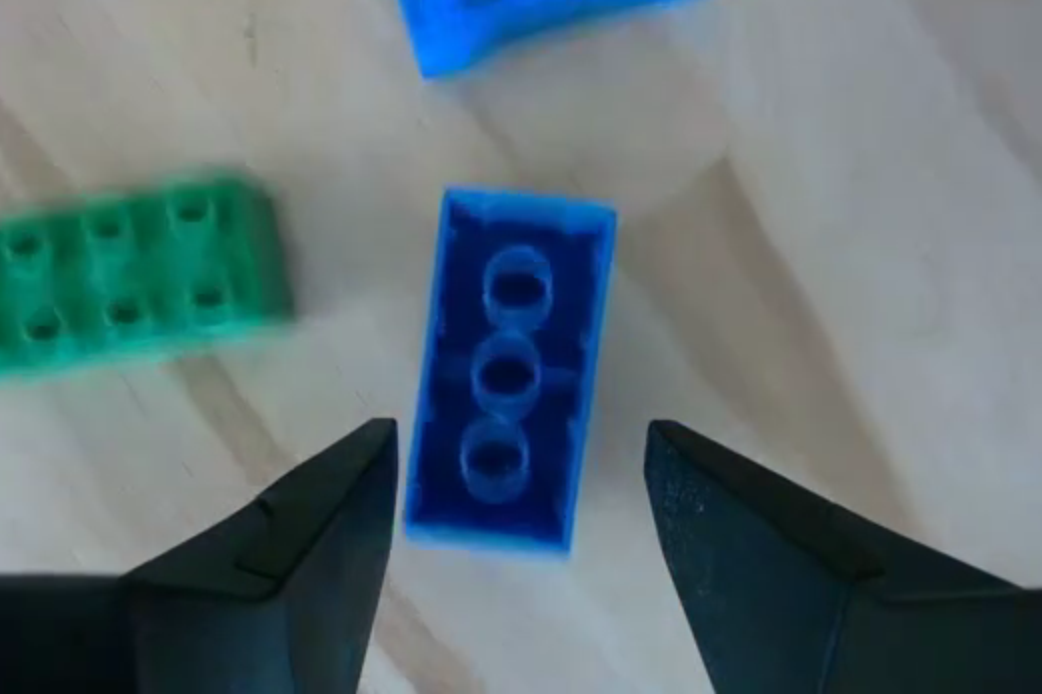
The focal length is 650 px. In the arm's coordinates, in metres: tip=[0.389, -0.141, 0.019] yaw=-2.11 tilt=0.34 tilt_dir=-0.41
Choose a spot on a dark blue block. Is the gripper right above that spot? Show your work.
Dark blue block: at (509, 399)
Spot straight below the gripper: (532, 445)
Error right in the picture ≈ -0.004 m
Error up in the picture ≈ 0.009 m
Picture right, in the arm's axes = (cos(yaw), sin(yaw)) = (cos(-2.11), sin(-2.11)) = (-0.513, -0.858)
Picture up, in the arm's axes = (-sin(yaw), cos(yaw)) = (0.858, -0.513)
Move = error right * picture right + error up * picture up = -0.004 * (-0.513, -0.858) + 0.009 * (0.858, -0.513) = (0.010, -0.001) m
New position = tip + move = (0.389, -0.141) + (0.010, -0.001) = (0.399, -0.142) m
Distance to move = sqrt(0.010^2 + (-0.001)^2) = 0.010 m
Lined up (within 0.02 m)? 0.010 < 0.02, so yes
